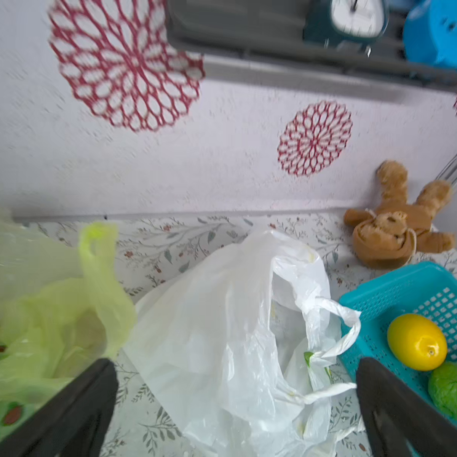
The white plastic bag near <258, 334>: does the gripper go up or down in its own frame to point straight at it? down
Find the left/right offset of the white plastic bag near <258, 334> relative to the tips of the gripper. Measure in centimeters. 1.6 cm to the right
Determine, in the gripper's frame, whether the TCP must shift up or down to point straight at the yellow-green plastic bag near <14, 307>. down
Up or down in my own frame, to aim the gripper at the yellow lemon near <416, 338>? down
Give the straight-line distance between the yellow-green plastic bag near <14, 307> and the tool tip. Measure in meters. 0.312 m
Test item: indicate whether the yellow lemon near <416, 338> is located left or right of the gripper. right
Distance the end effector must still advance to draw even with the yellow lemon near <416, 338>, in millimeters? 225 mm
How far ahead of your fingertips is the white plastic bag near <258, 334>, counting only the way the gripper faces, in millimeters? 122 mm
